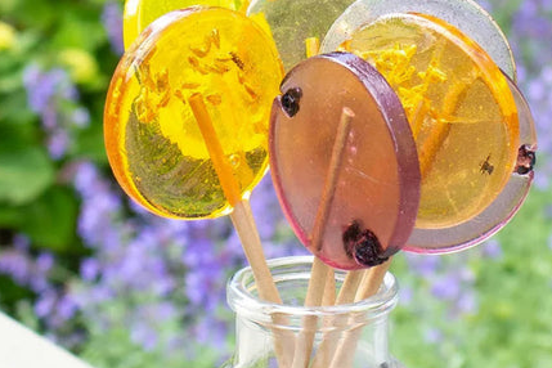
I'd like the distance from the camera to the dark red lollipop @ x=344, y=160. [centimeters] Number only.
44.9
How far is the lollipop @ x=194, y=120 from where the picture was taken? [centimeters] Number only.
47.1
How long does the round lollipop disc @ x=445, y=111 measure from end to end? [centimeters] Number only.
4.5
Depth estimate for the round lollipop disc @ x=445, y=111, please. [centimeters] Number only.
45.9
